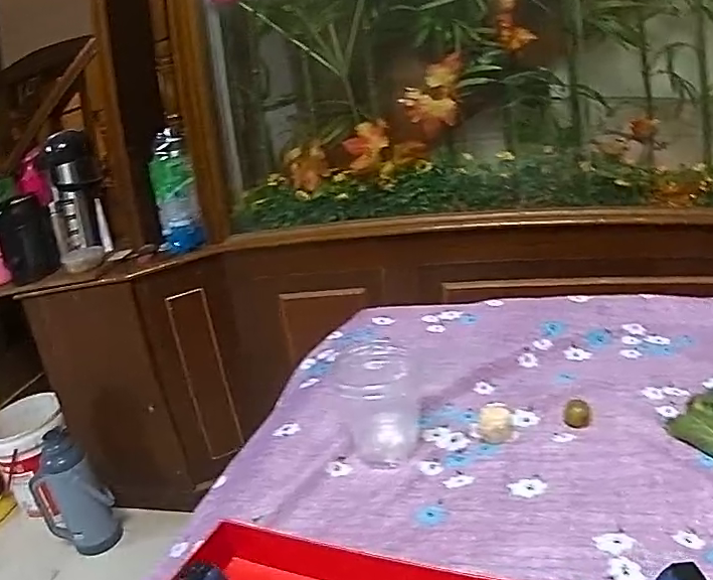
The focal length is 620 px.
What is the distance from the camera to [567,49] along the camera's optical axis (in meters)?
1.279

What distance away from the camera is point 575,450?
1.530 feet

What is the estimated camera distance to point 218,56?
147.6 cm

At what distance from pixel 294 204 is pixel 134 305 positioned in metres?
0.469

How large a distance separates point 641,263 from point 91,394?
4.851ft

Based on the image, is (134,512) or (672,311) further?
(134,512)

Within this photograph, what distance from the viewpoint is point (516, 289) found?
54.95 inches

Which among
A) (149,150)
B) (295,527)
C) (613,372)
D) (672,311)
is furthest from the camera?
(149,150)

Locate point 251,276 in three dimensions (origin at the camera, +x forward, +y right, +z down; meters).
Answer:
(1.556, -0.265, -0.038)

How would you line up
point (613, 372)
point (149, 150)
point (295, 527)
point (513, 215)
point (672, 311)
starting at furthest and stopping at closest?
point (149, 150) > point (513, 215) > point (672, 311) > point (613, 372) > point (295, 527)

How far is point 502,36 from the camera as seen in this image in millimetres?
1293

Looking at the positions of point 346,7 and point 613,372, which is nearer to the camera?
point 613,372

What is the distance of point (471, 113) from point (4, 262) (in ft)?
4.248

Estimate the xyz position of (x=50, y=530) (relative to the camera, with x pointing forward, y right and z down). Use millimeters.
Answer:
(1605, -949, 668)

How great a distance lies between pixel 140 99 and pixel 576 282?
1.232 meters

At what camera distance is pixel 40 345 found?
5.321 feet

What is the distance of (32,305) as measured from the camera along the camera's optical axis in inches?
62.02

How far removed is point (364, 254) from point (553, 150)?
0.506 metres

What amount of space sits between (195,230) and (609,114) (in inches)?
40.87

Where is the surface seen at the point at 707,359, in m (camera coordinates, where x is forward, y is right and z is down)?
(0.576, 0.369, 0.064)

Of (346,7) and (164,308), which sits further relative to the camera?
(164,308)

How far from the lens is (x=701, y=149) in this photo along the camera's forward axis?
50.29 inches

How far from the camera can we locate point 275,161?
1554mm
